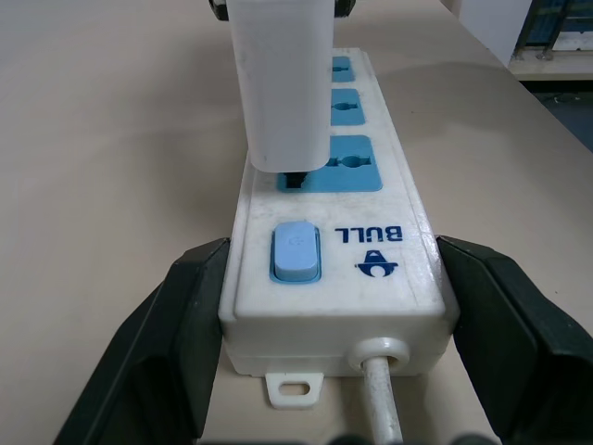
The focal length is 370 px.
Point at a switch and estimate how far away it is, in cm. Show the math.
Location: (296, 249)
Opposite edges: (271, 252), (319, 252)
Apparent size = 319 - 271 = 48 px
Real size ≈ 1.2 cm
Distance = focal length · real size / apparent size = 370 · 1.2 / 48 = 9.2 cm
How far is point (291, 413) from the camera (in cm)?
9.7
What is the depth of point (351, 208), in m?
0.106
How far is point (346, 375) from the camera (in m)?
0.101
